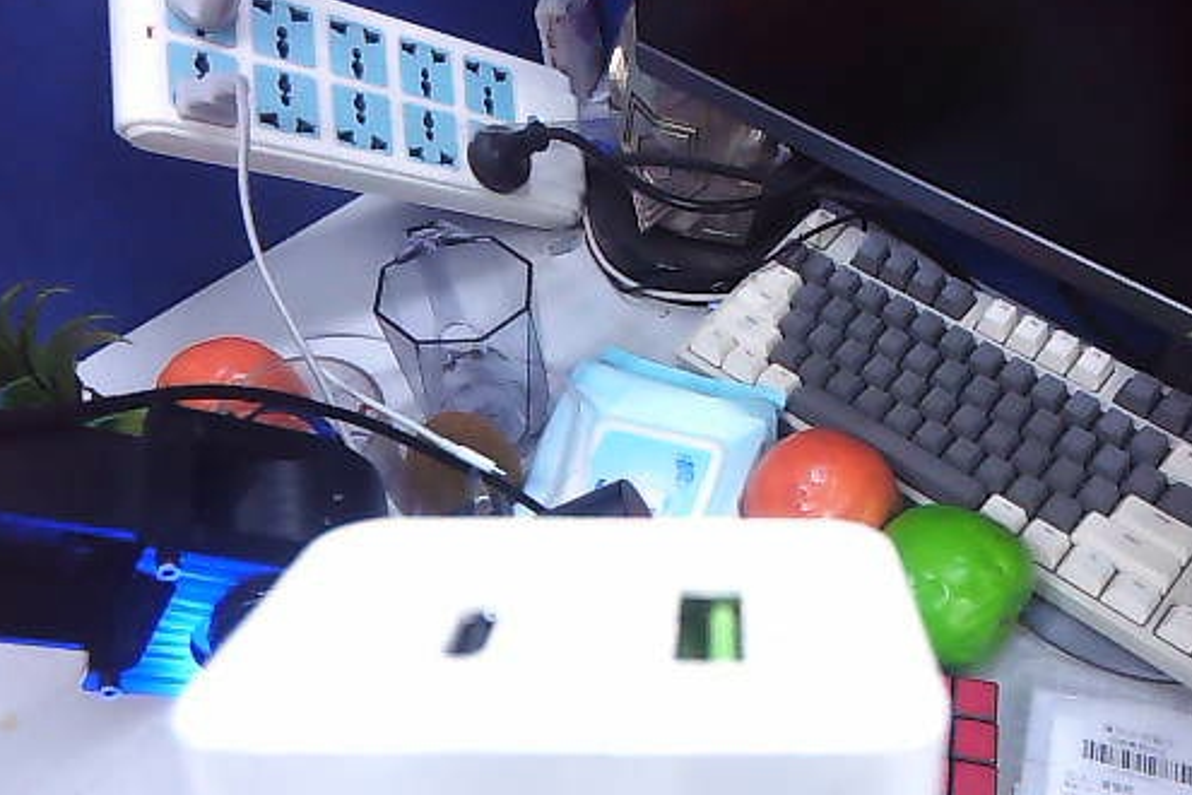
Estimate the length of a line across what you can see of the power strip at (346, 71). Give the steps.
Physical span ≈ 10.4 cm
Endpoints: (324, 185), (359, 7)
Apparent span = sqrt((359 - 324)^2 + (185 - 7)^2) = 181 px
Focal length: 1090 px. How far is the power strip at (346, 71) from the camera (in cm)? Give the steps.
Distance = focal length * physical span / apparent span = 1090 * 10.4 / 181 = 62.6 cm
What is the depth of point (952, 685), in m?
0.48
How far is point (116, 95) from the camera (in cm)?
54.3
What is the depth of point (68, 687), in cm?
54.3
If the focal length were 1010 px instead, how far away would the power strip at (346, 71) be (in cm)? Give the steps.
Distance = focal length * physical span / apparent span = 1010 * 10.4 / 181 = 58.0 cm
